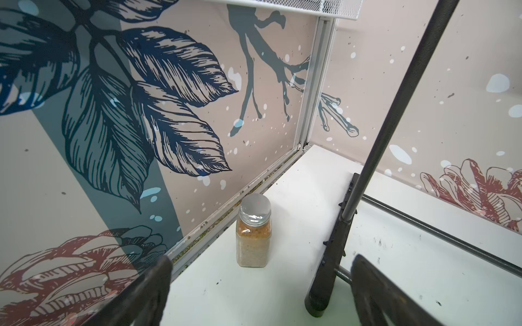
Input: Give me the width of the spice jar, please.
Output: 4.9 centimeters
